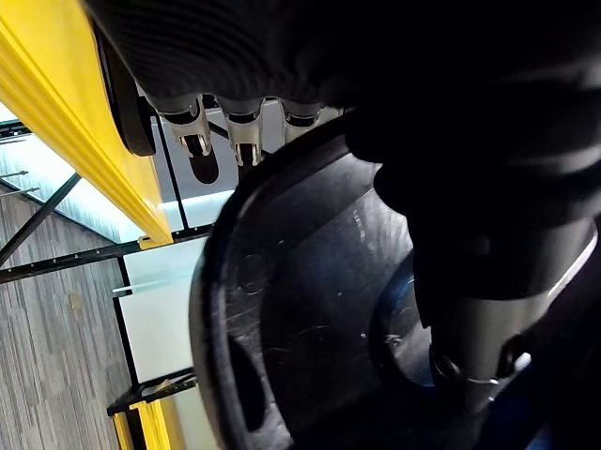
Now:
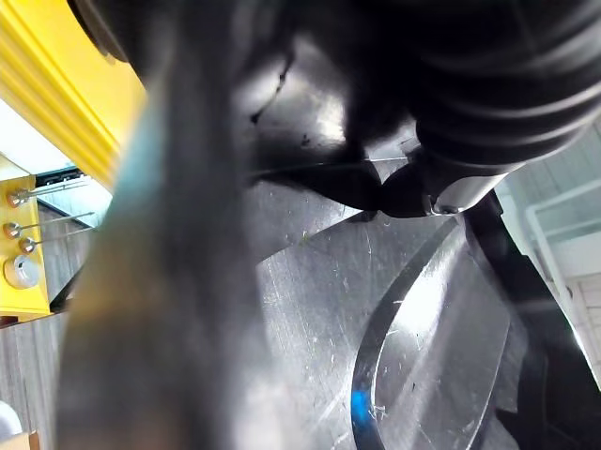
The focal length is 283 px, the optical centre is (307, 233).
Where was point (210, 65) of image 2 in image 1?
moved
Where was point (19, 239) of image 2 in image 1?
out of view
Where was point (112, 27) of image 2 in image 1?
on the gripper
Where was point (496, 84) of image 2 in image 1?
on the gripper
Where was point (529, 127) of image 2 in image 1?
on the gripper
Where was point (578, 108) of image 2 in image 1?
on the gripper
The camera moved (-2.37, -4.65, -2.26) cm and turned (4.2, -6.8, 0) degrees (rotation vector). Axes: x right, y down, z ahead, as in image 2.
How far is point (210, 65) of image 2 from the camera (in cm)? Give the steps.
Same point in image 1: it moved, so can't triangulate
Depth by eye ≈ 8.1 cm
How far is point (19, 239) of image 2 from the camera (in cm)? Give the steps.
Same point in image 1: out of view, so can't triangulate
Depth by eye ≈ 76.7 cm
